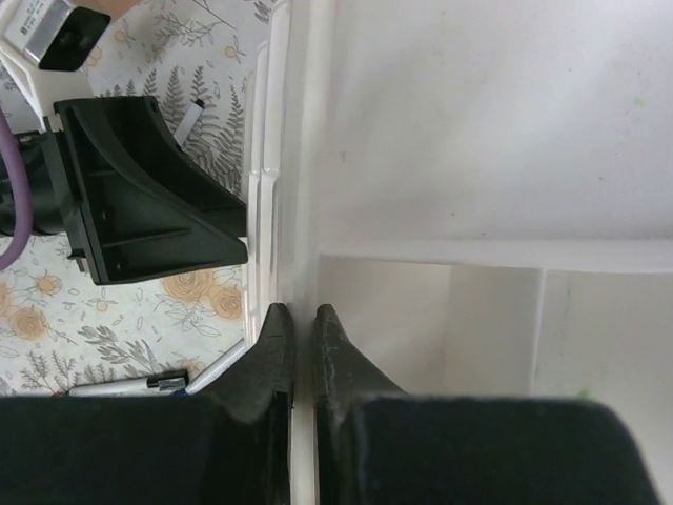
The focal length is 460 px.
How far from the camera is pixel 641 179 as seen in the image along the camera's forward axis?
26.3 cm

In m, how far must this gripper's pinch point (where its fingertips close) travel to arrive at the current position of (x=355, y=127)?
0.11

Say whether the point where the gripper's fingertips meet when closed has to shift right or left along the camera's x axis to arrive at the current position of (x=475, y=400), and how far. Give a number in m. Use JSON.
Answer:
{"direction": "right", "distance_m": 0.020}

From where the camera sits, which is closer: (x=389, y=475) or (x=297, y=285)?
(x=389, y=475)

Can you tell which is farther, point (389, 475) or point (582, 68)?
point (582, 68)

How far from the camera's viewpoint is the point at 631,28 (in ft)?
0.83

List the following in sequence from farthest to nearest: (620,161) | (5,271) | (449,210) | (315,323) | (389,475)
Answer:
(5,271) > (620,161) > (449,210) > (315,323) > (389,475)

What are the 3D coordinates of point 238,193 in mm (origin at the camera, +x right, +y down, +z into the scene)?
(-83, -50, 377)

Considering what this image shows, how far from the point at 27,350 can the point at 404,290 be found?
0.33 metres

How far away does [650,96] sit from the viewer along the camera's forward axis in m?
0.26

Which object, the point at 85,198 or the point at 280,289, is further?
the point at 85,198

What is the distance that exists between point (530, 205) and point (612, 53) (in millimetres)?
93

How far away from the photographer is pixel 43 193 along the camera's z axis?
9.90 inches

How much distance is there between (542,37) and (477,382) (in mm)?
181

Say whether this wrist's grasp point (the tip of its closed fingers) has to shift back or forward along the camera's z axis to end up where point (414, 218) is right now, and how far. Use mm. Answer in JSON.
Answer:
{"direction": "forward", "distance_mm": 83}

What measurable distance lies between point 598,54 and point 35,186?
319 mm

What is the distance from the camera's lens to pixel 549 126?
244 millimetres

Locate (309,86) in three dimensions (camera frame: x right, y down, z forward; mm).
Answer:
(-8, -49, 136)

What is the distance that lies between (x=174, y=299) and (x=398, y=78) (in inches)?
10.30

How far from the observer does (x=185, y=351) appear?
0.39 m

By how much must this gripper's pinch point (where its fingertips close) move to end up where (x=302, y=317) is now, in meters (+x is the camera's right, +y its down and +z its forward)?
(0.001, -0.002, -0.022)

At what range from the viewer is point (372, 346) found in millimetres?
230

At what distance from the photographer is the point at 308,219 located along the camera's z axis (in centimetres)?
13.4

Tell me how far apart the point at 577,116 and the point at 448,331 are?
0.437 ft

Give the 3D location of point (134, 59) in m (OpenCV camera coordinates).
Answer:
(-0.163, -0.156, 0.356)

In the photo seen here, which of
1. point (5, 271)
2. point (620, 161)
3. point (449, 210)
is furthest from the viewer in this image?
point (5, 271)

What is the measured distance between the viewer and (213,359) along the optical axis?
38.8 centimetres
